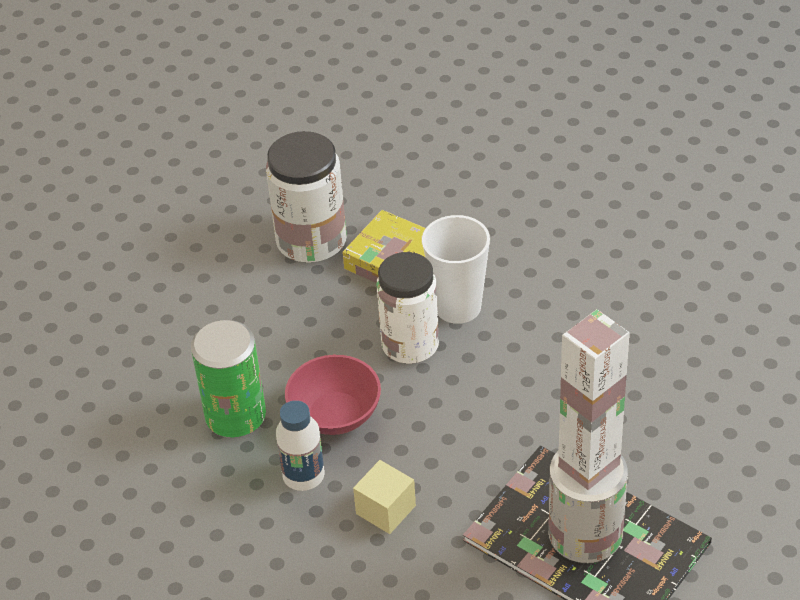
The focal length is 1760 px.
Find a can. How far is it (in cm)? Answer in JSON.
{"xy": [228, 378], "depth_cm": 180.5}
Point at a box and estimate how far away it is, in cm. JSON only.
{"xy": [592, 398], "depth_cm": 156.4}
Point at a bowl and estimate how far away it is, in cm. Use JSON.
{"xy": [336, 392], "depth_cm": 191.2}
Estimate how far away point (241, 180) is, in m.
2.157
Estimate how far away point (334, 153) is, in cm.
197.6
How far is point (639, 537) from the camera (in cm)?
175.6
